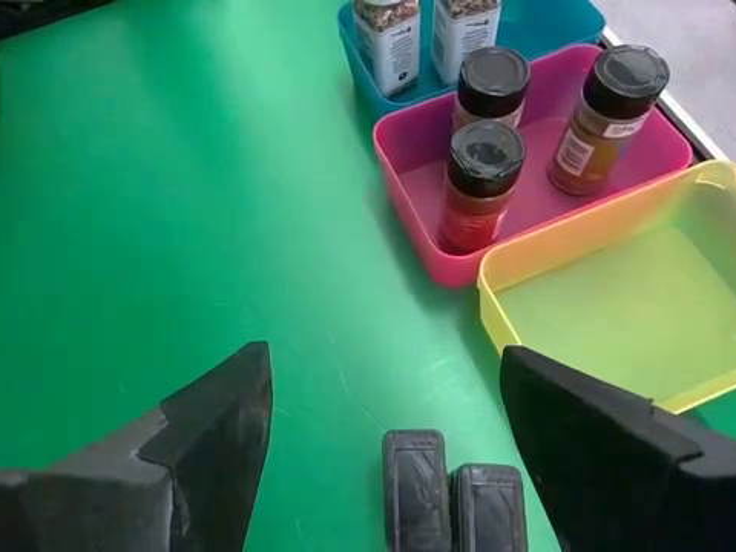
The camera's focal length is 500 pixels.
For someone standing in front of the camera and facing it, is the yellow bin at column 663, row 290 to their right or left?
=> left
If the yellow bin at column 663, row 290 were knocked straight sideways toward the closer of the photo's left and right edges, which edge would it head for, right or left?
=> right
